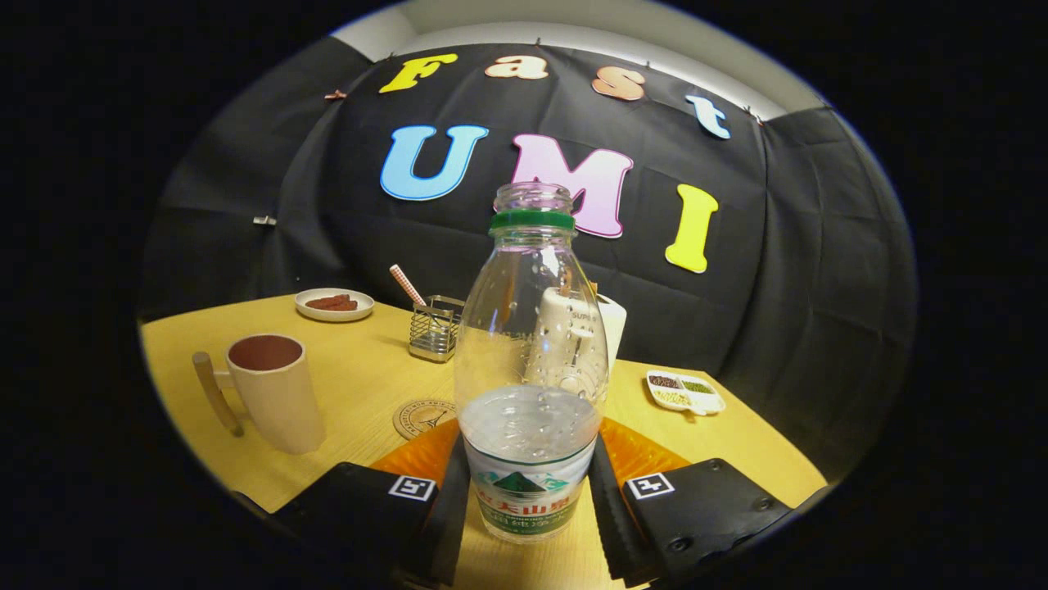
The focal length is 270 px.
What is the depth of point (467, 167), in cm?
62.6
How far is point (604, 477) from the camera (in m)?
0.079
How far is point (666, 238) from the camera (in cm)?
63.2
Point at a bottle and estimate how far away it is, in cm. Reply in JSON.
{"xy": [533, 345], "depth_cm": 8.7}
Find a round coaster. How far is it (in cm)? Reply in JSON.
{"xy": [420, 415], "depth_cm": 22.4}
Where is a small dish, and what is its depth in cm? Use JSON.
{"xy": [318, 314], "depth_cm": 44.0}
